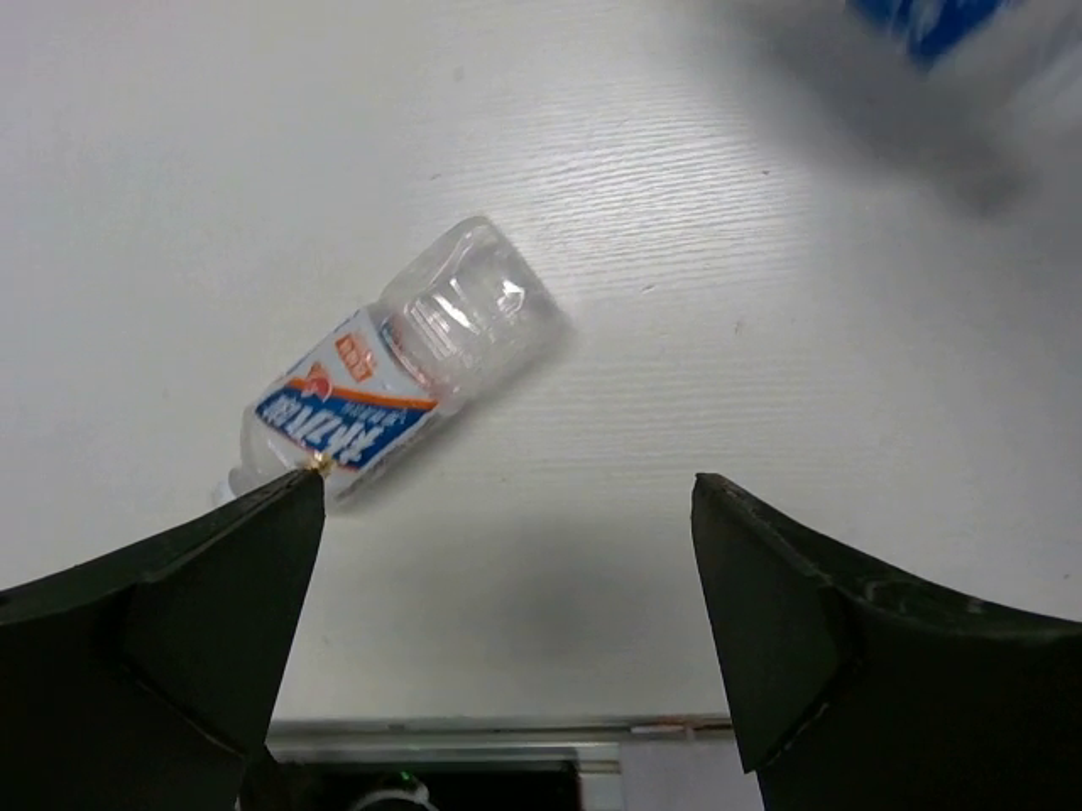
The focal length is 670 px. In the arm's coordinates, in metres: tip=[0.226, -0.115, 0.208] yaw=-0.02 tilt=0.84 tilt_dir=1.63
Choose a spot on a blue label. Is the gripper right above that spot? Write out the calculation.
Blue label: at (344, 423)
Going straight down, the gripper lands at: (554, 424)
Error right in the picture ≈ -0.090 m
Error up in the picture ≈ 0.003 m
Picture right, in the arm's axes = (cos(yaw), sin(yaw)) = (cos(-0.02), sin(-0.02)) = (1.000, -0.020)
Picture up, in the arm's axes = (-sin(yaw), cos(yaw)) = (0.020, 1.000)
Move = error right × picture right + error up × picture up = -0.090 × (1.000, -0.020) + 0.003 × (0.020, 1.000) = (-0.090, 0.005) m
New position = tip + move = (0.226, -0.115) + (-0.090, 0.005) = (0.136, -0.110) m
Length of the move = √((-0.090)² + 0.005²) = 0.090 m
Lined up (within 0.02 m)? 0.090 ≥ 0.02, so no
